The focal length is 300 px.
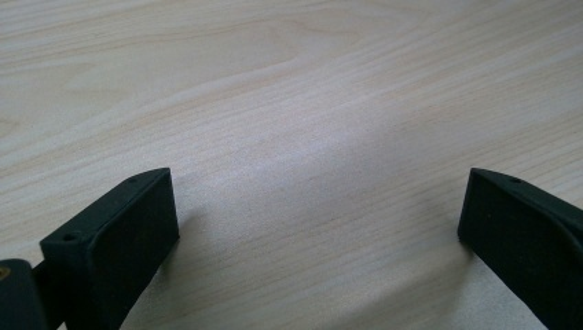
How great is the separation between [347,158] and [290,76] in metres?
0.044

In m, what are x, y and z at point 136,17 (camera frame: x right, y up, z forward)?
(-0.076, 0.073, 0.147)

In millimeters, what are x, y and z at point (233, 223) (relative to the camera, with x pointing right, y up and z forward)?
(-19, -20, 101)

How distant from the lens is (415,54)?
0.133 metres

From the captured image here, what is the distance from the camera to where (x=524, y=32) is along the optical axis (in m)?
0.140

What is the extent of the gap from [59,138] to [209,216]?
0.069 metres

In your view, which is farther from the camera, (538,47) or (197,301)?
(538,47)

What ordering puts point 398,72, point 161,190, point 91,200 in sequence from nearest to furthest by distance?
point 161,190
point 91,200
point 398,72

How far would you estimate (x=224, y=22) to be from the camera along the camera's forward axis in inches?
5.57

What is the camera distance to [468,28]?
0.463 ft

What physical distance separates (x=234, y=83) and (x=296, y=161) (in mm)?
45

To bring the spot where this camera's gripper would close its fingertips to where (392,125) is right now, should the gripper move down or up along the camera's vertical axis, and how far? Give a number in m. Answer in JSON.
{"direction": "up", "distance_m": 0.022}

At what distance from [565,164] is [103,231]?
0.151 meters

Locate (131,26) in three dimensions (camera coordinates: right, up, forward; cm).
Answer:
(-7.7, 6.7, 14.3)

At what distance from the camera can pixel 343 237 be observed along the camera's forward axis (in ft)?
0.325

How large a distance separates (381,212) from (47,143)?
128 millimetres

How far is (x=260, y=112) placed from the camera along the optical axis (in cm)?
12.0

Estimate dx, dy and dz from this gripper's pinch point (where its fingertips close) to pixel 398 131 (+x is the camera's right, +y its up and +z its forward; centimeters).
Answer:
(3.1, 2.0, 0.4)

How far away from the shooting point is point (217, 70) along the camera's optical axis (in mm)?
129

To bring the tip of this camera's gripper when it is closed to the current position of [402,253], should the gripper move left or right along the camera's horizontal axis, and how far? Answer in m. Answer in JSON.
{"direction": "right", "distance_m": 0.026}

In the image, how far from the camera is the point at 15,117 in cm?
11.9

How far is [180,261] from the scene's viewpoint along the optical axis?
3.69 inches

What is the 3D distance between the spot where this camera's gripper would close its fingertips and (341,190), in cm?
1.0

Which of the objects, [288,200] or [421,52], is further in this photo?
[421,52]

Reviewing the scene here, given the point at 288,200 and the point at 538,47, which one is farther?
the point at 538,47

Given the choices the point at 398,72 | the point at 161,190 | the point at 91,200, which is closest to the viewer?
the point at 161,190
